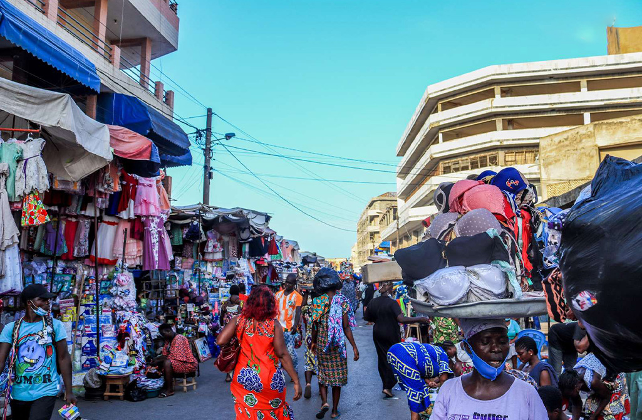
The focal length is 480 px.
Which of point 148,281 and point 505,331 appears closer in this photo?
point 505,331

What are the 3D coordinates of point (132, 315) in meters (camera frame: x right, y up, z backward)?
(-3.52, -1.96, -8.93)

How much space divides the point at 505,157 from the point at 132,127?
99.6 ft

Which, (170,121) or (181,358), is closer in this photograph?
(181,358)

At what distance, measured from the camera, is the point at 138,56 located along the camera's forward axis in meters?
16.4

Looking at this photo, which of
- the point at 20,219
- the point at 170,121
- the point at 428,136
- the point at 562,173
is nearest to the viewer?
the point at 20,219

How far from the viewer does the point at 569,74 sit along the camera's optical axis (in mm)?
34656

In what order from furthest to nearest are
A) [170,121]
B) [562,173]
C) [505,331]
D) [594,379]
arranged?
[562,173], [170,121], [594,379], [505,331]

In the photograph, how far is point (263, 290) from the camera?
16.1 ft

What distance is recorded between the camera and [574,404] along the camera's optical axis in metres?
4.32

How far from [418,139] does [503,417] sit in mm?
41246

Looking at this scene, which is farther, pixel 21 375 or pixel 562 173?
pixel 562 173

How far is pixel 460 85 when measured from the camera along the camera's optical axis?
36188 millimetres

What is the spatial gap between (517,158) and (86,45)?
29811 mm

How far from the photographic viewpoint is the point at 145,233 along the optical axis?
995 cm

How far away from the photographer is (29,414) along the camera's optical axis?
4.29m

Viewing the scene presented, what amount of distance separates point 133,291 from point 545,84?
34.8 meters

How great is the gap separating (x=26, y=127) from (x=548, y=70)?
35261 millimetres

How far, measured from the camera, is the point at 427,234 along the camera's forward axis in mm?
3268

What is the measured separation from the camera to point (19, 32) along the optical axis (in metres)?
6.28

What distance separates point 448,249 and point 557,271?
0.61 meters

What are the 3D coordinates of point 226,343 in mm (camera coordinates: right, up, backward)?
(-930, -1309, -4707)

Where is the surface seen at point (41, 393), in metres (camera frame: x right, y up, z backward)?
(-2.52, -1.66, -4.31)
